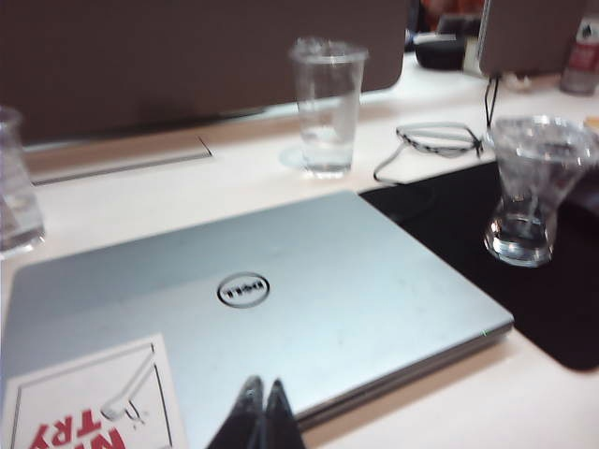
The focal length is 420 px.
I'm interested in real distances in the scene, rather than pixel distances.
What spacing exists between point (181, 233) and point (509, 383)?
11.49 inches

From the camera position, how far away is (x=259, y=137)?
68.3cm

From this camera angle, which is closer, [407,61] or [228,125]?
[228,125]

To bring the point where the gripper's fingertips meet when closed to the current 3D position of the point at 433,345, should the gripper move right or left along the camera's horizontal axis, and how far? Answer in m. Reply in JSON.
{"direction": "right", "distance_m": 0.092}

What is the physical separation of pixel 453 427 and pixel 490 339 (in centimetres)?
7.2

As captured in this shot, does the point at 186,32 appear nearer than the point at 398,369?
No

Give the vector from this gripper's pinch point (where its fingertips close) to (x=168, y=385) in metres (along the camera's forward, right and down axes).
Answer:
(0.159, -0.073, 0.057)

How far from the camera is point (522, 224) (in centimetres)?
35.6

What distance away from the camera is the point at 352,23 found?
2.422ft

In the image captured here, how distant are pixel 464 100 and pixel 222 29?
488mm

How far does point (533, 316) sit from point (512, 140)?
5.38 inches

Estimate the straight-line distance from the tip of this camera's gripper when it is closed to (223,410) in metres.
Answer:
0.164

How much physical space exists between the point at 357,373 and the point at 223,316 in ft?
0.337

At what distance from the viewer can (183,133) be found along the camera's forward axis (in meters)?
0.708

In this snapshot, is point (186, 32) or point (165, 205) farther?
point (186, 32)

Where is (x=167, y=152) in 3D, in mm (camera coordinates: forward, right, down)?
(632, -208, -108)

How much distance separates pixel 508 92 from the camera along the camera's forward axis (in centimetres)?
89.7

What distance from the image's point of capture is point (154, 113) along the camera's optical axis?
681 mm

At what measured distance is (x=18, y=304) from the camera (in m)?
0.319

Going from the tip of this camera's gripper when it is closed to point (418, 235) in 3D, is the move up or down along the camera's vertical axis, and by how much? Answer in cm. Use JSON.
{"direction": "up", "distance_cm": 2.8}

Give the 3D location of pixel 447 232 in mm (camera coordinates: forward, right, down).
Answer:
(420, 139, 7)

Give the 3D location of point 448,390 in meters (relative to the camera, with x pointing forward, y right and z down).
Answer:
(0.270, 0.089, 0.104)

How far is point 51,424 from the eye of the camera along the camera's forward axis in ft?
0.766

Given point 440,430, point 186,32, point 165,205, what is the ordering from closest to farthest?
point 440,430 → point 165,205 → point 186,32

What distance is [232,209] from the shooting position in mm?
480

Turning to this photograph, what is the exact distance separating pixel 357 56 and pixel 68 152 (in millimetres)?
453

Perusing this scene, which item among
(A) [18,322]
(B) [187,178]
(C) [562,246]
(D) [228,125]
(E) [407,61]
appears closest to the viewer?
(A) [18,322]
